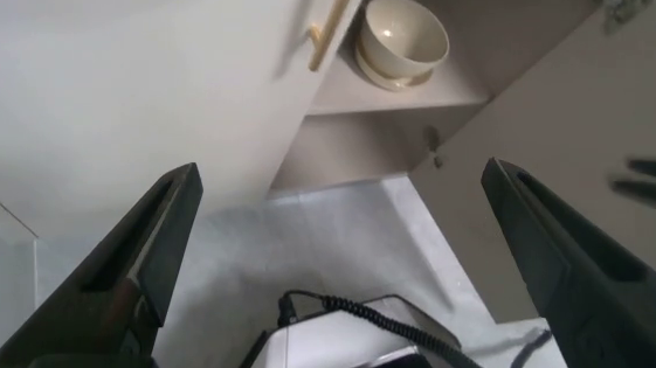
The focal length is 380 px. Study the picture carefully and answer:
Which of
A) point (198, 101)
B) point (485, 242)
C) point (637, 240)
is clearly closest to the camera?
point (198, 101)

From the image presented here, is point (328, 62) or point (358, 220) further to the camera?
point (358, 220)

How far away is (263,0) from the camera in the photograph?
1.074 ft

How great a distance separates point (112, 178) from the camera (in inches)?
20.15

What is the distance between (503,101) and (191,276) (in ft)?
2.254

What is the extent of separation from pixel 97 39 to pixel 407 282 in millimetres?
837

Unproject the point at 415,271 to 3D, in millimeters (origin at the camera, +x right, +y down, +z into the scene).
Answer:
(223, 223, 972)

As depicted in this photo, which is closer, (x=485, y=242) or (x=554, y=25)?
(x=554, y=25)

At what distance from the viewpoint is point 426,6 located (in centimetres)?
75.6

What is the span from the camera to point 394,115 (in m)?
0.945

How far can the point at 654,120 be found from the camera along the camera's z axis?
495 millimetres

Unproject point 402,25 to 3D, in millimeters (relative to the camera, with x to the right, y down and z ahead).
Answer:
(126, -269, 651)

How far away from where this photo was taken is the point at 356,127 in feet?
2.996

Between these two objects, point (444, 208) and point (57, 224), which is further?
point (444, 208)

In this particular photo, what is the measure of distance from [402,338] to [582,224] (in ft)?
1.941

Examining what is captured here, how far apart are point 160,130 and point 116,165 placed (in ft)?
0.306

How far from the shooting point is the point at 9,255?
1.942 ft

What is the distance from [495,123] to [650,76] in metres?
0.233

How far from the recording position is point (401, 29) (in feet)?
2.161

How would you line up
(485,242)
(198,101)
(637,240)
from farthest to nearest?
(485,242), (637,240), (198,101)

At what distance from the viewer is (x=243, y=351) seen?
30.01 inches

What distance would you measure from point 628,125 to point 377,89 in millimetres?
346

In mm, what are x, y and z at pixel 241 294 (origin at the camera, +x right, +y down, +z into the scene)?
(-185, 238, 806)
